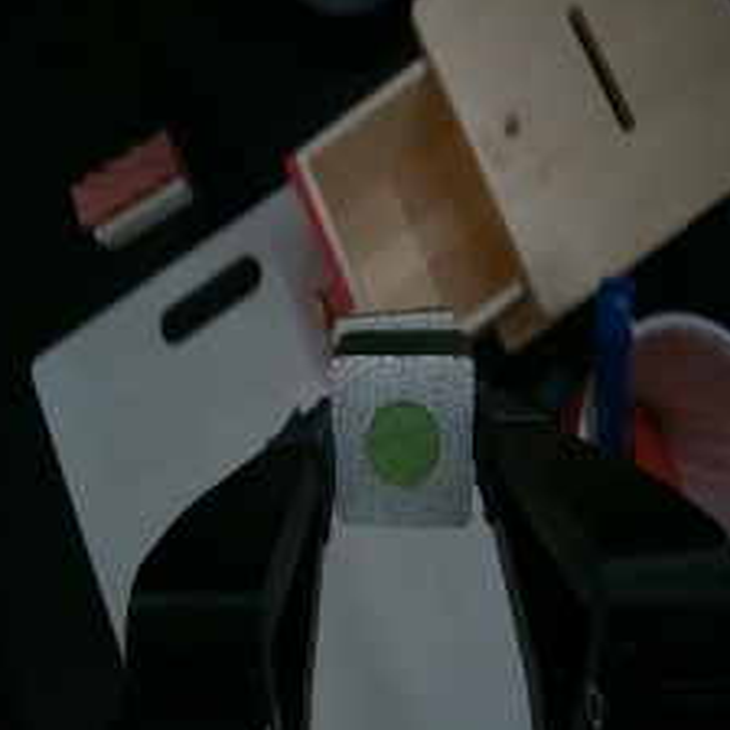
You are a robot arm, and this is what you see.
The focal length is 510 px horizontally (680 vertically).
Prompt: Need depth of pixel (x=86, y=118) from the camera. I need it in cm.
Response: 38.3 centimetres

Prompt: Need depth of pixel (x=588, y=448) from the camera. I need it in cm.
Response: 10.0 centimetres

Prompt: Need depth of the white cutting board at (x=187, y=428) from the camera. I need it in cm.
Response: 36.2 centimetres

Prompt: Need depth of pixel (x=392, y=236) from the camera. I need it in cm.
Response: 35.8 centimetres

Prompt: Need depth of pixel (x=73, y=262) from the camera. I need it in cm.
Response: 37.6 centimetres

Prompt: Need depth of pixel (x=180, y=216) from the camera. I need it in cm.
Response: 37.5 centimetres

